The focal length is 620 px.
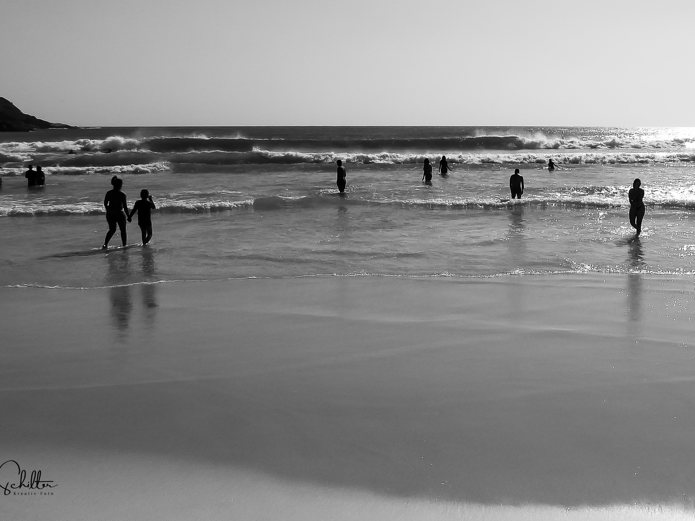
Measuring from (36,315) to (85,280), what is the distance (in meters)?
2.18

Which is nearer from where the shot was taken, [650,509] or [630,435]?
[650,509]

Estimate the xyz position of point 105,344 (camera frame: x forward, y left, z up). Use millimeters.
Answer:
(6462, 2459, -859)

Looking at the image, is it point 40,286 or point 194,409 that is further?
point 40,286

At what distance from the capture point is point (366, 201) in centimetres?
2060

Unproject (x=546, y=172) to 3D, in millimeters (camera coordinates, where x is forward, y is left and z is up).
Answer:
(32673, -10636, 4692)

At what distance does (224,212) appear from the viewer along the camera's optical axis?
60.9ft

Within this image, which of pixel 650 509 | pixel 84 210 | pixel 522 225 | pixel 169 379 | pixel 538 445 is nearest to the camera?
pixel 650 509

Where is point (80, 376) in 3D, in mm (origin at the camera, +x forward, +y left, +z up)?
(5592, 2348, -1018)

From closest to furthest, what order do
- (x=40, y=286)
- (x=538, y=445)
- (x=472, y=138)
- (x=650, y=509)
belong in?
(x=650, y=509), (x=538, y=445), (x=40, y=286), (x=472, y=138)

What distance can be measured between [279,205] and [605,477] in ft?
55.7

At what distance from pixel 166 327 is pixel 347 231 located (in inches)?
314

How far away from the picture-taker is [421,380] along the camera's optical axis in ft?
17.3

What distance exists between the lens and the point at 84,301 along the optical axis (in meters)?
8.43

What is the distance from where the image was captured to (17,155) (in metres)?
41.3

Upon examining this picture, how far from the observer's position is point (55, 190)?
83.2 ft

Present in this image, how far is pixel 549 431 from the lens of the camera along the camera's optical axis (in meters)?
4.30

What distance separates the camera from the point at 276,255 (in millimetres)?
11758

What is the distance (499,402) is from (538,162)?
37074mm

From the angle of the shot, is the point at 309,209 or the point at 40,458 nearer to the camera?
the point at 40,458

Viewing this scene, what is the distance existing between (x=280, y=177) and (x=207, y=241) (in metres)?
16.8

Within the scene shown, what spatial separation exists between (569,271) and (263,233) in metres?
7.36

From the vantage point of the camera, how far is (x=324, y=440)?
4.28m
